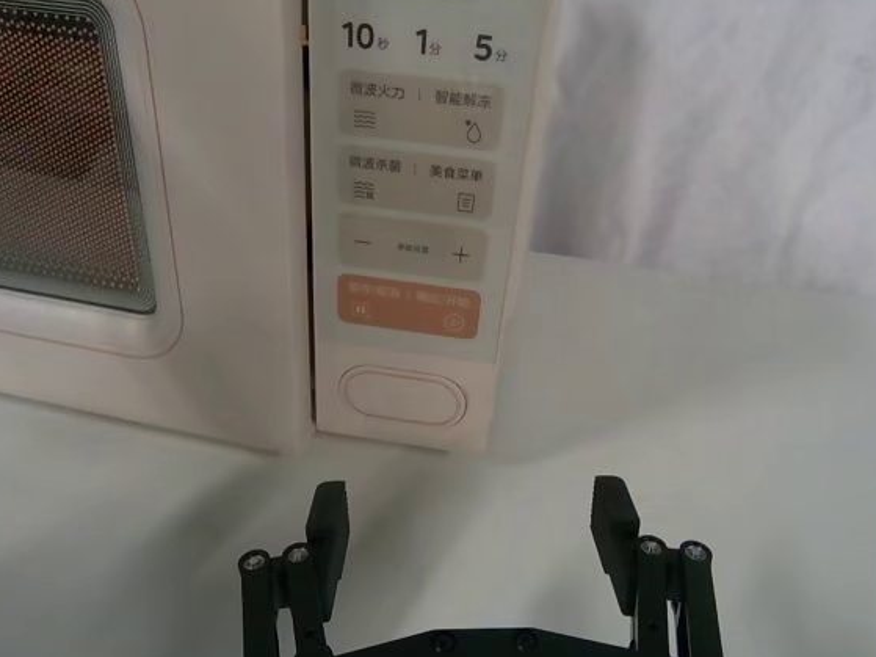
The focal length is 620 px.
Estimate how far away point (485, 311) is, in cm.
25.0
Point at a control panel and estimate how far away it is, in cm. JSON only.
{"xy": [412, 196], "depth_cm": 23.1}
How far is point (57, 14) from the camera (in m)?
0.219
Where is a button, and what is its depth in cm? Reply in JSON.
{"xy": [401, 397], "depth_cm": 27.7}
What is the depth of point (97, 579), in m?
0.231
